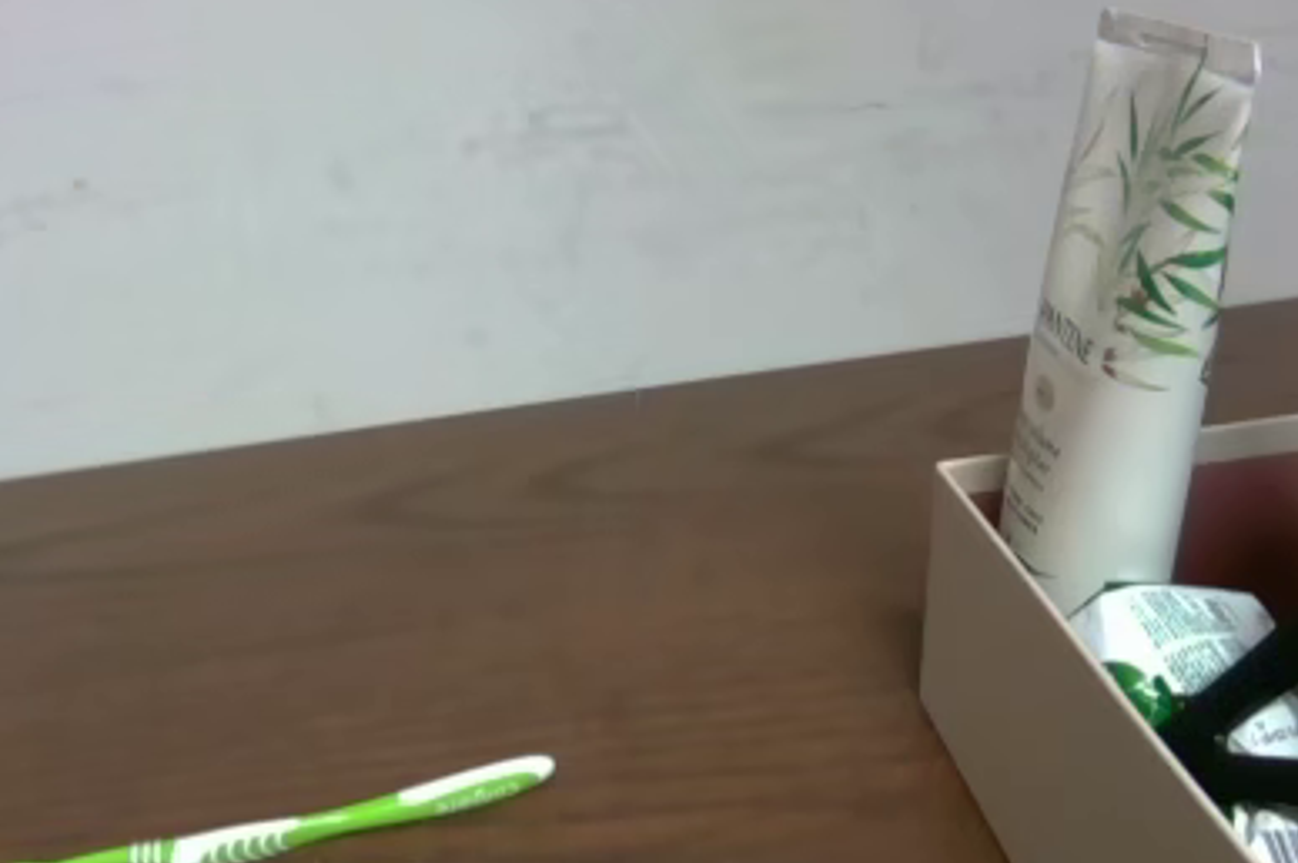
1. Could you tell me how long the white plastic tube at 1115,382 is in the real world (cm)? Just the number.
13.7
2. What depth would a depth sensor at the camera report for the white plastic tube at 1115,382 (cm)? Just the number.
25.3
